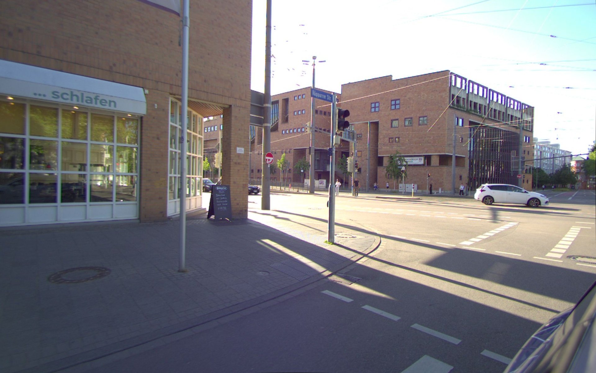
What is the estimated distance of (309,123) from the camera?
1024 inches

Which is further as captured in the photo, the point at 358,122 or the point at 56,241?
the point at 358,122

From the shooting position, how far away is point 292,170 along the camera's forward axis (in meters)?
69.7

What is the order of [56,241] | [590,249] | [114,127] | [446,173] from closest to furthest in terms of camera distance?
[56,241] → [590,249] → [114,127] → [446,173]

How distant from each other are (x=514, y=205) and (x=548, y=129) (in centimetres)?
1279

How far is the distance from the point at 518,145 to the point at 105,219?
7294 centimetres

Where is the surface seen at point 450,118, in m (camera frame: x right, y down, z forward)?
(26.56, -10.44, 52.21)

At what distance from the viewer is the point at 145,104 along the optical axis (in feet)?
28.0

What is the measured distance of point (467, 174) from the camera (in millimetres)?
55934

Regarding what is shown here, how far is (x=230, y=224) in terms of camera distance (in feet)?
30.9

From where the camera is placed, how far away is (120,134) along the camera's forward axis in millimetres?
8765

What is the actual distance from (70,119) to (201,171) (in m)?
5.28

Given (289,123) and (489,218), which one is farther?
(289,123)

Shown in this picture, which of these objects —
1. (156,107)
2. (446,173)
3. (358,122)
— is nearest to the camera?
(156,107)

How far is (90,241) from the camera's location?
6.25 m

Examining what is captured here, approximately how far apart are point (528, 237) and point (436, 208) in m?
8.73

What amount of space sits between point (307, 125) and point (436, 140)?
119 feet

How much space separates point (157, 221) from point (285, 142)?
6305 cm

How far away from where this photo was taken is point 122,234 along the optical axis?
7074 mm

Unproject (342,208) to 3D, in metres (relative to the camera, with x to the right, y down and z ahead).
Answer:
(2.74, 1.39, 17.52)

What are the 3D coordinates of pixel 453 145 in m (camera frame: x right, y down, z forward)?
(27.49, -6.20, 53.01)

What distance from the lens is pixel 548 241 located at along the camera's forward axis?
8097mm

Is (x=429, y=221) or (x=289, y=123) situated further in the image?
(x=289, y=123)
